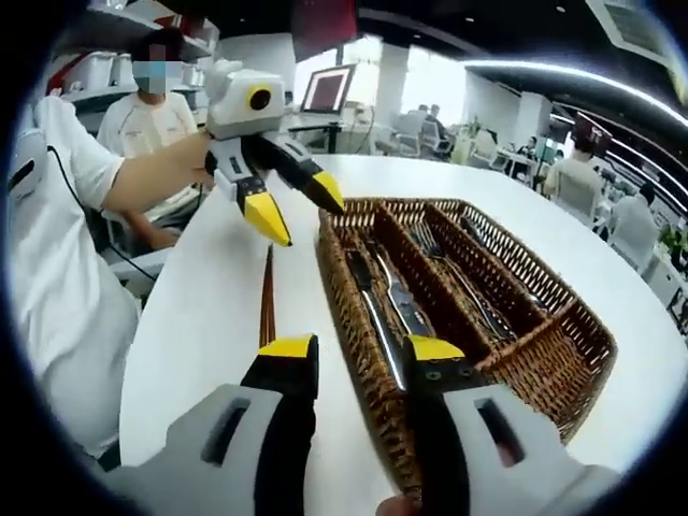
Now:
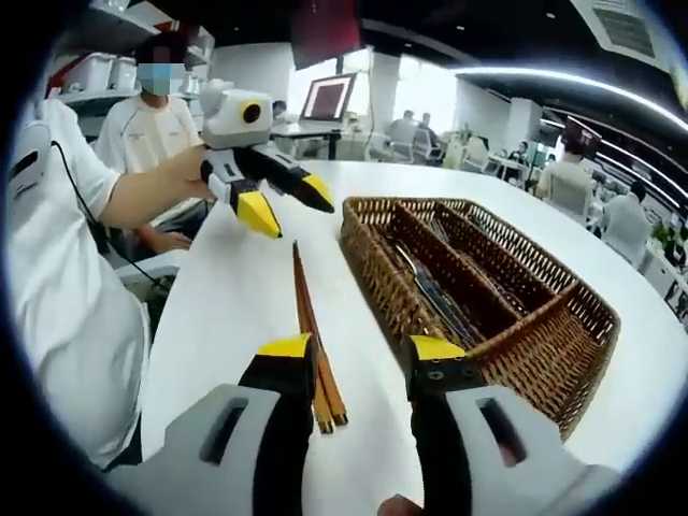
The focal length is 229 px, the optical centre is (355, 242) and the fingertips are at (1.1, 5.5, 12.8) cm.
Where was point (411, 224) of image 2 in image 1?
[393, 228]
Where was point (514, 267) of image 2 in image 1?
[504, 280]
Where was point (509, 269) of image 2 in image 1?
[498, 282]
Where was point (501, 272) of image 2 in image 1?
[490, 285]
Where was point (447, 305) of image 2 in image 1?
[419, 324]
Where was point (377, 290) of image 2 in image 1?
[341, 303]
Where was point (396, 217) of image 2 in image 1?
[379, 220]
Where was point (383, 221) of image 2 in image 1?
[366, 224]
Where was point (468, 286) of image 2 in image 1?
[443, 302]
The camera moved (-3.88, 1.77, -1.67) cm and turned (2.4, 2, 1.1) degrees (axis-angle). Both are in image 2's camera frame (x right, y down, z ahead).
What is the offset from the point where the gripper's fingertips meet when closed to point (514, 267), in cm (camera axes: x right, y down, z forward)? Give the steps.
In image 1: (504, 280)
Lens distortion: too large to triangulate
Depth by eye ~ 22.7 cm
Right of the camera ~ 19.2 cm
Down from the camera ~ 3.0 cm
Offset = (right, down, depth) - fingertips = (19.2, 3.0, 22.7) - (1.1, 5.5, 12.8) = (18.1, -2.5, 9.9) cm
Between the fingers? no
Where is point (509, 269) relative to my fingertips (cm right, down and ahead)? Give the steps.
In image 1: (498, 282)
Lens distortion: too large to triangulate
Depth by eye ~ 23.4 cm
Right of the camera ~ 18.8 cm
Down from the camera ~ 3.3 cm
Offset = (right, down, depth) - fingertips = (18.8, 3.3, 23.4) - (1.1, 5.5, 12.8) = (17.7, -2.2, 10.6) cm
Between the fingers? no
